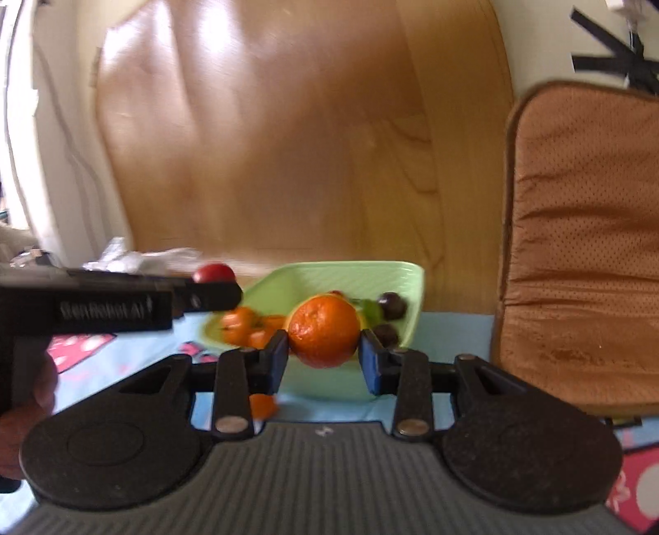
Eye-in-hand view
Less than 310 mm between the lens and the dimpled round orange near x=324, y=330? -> yes
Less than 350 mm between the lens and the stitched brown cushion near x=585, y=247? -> yes
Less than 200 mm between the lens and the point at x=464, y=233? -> no
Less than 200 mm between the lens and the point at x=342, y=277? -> no
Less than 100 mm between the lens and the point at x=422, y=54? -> no
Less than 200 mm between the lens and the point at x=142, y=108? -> no
